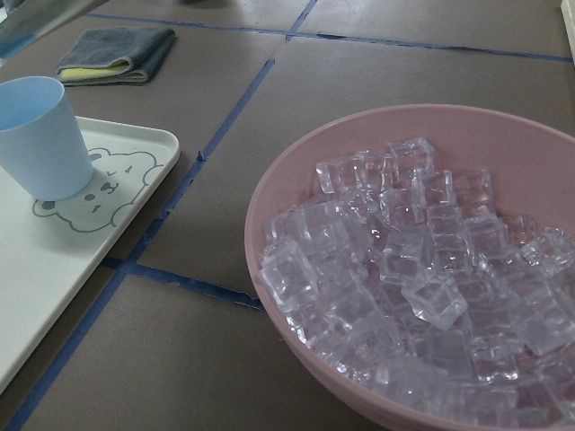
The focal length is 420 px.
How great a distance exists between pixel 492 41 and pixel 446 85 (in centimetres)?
12.1

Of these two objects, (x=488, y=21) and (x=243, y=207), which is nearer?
(x=243, y=207)

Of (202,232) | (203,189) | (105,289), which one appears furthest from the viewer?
(203,189)

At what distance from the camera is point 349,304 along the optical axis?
21.2 centimetres

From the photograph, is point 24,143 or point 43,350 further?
point 24,143

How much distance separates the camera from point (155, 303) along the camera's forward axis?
29.3cm

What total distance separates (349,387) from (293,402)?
0.306ft

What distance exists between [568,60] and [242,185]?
1.309 ft

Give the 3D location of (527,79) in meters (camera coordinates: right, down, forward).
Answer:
(0.258, -0.149, 0.448)

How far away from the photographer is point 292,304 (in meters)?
0.20

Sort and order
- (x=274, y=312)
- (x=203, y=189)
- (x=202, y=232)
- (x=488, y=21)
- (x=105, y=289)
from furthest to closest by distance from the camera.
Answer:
(x=488, y=21), (x=203, y=189), (x=202, y=232), (x=105, y=289), (x=274, y=312)

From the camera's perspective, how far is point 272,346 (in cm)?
26.6

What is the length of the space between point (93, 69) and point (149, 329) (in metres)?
0.37

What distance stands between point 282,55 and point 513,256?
0.38 meters

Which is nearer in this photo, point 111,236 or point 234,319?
point 234,319

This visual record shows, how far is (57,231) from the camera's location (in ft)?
1.13

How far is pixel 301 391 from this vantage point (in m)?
0.25

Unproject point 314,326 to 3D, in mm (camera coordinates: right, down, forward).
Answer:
(13, 52, 201)

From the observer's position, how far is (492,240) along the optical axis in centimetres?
25.2

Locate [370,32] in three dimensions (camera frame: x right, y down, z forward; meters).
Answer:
(0.108, -0.242, 0.545)

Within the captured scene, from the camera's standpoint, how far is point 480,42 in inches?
20.03

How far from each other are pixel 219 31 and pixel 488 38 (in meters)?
0.35

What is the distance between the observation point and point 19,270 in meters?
0.32
